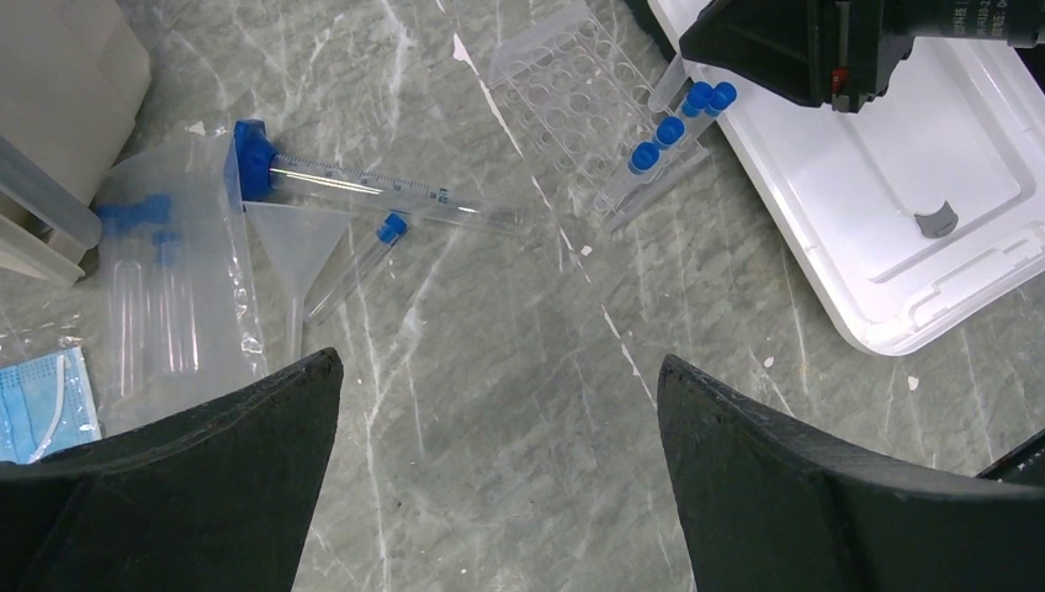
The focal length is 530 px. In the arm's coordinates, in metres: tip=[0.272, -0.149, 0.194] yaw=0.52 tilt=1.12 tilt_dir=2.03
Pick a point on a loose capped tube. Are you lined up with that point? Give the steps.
Loose capped tube: at (357, 265)
Spot straight below the gripper: (471, 395)
Offset right in the image ≈ -0.074 m
Offset up in the image ≈ 0.077 m
Image right, in the arm's axes = (cos(yaw), sin(yaw)) = (cos(0.52), sin(0.52)) = (0.868, 0.497)
Image up, in the arm's axes = (-sin(yaw), cos(yaw)) = (-0.497, 0.868)
Move = offset right * image right + offset up * image up = -0.074 * (0.868, 0.497) + 0.077 * (-0.497, 0.868) = (-0.103, 0.030) m
Target = tip + move = (0.272, -0.149) + (-0.103, 0.030) = (0.169, -0.119) m
Length of the move = sqrt((-0.103)^2 + 0.030^2) = 0.107 m
Lined up (within 0.02 m)? 0.107 >= 0.02, so no
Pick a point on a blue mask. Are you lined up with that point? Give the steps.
Blue mask: at (43, 395)
Spot straight below the gripper: (471, 395)
Offset right in the image ≈ -0.239 m
Offset up in the image ≈ -0.006 m
Image right, in the arm's axes = (cos(yaw), sin(yaw)) = (cos(0.52), sin(0.52)) = (0.868, 0.497)
Image up, in the arm's axes = (-sin(yaw), cos(yaw)) = (-0.497, 0.868)
Move = offset right * image right + offset up * image up = -0.239 * (0.868, 0.497) + (-0.006) * (-0.497, 0.868) = (-0.204, -0.124) m
Target = tip + move = (0.272, -0.149) + (-0.204, -0.124) = (0.068, -0.273) m
Length of the move = sqrt((-0.204)^2 + (-0.124)^2) = 0.239 m
Lined up (within 0.02 m)? 0.239 >= 0.02, so no
